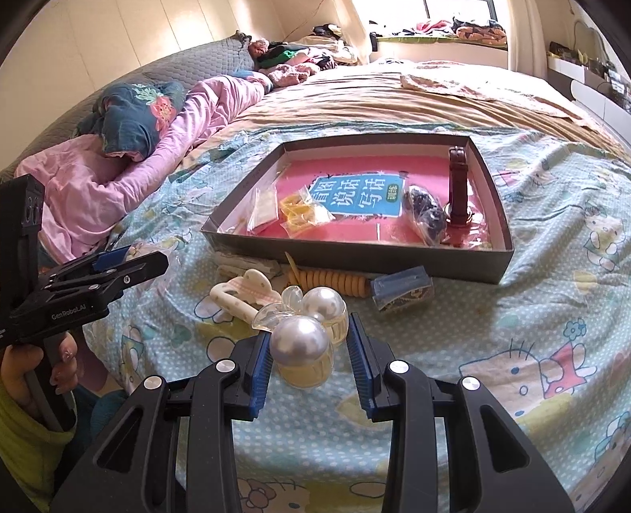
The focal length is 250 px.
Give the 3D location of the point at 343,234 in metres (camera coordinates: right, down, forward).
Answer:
(0.028, -0.022, 0.245)

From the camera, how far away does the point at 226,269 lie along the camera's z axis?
0.750 ft

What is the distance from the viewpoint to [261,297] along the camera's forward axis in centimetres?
18.6

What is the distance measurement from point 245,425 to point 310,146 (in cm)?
38.1

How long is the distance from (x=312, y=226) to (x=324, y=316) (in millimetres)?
153

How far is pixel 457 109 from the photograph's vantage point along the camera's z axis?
427 millimetres

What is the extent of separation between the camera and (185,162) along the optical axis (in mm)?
673

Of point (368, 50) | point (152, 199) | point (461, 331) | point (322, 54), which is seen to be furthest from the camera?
point (368, 50)

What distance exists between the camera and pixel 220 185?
0.43 m

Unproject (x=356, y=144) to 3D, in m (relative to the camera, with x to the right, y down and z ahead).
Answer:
(0.063, -0.169, 0.344)

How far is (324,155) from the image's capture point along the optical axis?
373mm

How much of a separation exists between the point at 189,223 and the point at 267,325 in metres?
0.33

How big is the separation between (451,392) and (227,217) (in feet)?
0.96

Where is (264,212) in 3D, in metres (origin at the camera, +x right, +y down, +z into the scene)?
(-0.058, -0.050, 0.272)

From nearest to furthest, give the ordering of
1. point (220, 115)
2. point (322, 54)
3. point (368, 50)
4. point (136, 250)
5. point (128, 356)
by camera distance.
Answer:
point (136, 250), point (128, 356), point (220, 115), point (322, 54), point (368, 50)

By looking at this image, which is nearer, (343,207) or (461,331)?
(461,331)

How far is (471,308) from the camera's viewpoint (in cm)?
15.8

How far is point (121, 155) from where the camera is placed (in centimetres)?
41.4

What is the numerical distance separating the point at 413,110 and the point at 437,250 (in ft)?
1.57

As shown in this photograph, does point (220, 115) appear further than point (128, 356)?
Yes

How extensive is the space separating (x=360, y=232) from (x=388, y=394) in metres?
0.19

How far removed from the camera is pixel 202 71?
1243 millimetres

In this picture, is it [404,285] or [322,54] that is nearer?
[404,285]
